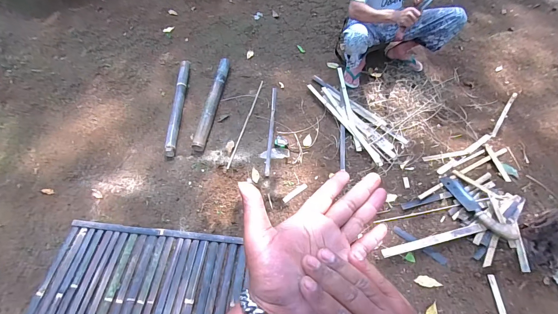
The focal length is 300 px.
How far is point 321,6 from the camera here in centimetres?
242.0

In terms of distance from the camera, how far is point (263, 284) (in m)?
0.266

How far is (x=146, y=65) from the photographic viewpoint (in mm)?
2058

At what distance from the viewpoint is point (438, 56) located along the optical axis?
6.782ft

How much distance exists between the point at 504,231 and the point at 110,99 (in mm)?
2200

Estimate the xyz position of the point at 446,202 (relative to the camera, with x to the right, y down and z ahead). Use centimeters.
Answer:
(76.0, 20.5, 137.4)

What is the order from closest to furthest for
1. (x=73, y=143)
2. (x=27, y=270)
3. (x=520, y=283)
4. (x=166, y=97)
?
1. (x=520, y=283)
2. (x=27, y=270)
3. (x=73, y=143)
4. (x=166, y=97)

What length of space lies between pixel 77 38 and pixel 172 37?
2.265 ft

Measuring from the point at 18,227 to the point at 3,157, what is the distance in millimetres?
501

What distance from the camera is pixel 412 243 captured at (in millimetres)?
1322

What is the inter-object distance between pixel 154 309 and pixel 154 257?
0.213m

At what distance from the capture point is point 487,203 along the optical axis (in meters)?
1.311

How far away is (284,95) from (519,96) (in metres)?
1.468

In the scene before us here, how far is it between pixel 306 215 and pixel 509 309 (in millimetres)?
1300

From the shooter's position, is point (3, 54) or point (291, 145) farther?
point (3, 54)

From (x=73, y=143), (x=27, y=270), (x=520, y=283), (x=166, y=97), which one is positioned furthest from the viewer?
(x=166, y=97)

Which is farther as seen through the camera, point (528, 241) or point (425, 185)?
point (425, 185)

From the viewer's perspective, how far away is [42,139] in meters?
1.727

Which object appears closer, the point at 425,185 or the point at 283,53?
the point at 425,185

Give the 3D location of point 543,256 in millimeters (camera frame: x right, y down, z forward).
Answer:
(1035, 391, 1185)

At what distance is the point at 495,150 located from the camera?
5.276ft

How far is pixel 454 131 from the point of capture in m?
1.704

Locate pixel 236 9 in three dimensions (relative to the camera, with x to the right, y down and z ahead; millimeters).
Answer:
(-336, -1176, 2403)
